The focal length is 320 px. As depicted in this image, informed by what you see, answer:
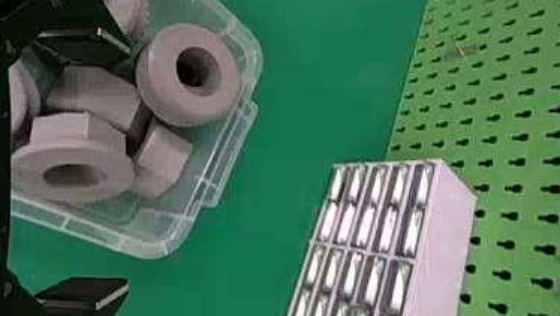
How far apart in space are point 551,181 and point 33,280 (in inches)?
28.97

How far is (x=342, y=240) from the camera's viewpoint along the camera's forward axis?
1.840 feet

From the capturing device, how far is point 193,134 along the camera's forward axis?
0.398m

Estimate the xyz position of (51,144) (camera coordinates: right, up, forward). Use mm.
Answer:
(-184, 11, 259)

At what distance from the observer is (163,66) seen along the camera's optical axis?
0.307 m

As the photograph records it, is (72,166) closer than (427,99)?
Yes

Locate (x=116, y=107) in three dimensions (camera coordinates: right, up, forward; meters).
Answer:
(-0.170, 0.053, 0.337)

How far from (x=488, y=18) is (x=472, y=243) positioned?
1.768ft

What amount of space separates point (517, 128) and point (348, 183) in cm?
32.6

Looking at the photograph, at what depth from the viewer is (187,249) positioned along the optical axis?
1.543ft

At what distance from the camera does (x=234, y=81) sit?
1.168ft

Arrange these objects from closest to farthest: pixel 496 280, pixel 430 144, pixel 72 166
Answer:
pixel 72 166
pixel 496 280
pixel 430 144

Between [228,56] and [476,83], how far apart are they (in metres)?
0.607

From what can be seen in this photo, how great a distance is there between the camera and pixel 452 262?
0.512 meters

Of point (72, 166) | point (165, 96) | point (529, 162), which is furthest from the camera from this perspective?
point (529, 162)

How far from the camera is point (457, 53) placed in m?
0.780

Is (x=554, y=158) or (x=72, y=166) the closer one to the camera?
(x=72, y=166)

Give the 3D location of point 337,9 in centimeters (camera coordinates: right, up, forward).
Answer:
(12.5, 32.3, 71.2)

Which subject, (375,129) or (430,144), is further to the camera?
(375,129)

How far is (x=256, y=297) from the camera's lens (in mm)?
538

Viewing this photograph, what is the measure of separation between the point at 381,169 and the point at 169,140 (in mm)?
367

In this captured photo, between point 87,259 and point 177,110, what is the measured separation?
230 mm

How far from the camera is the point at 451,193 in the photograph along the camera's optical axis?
0.520 metres
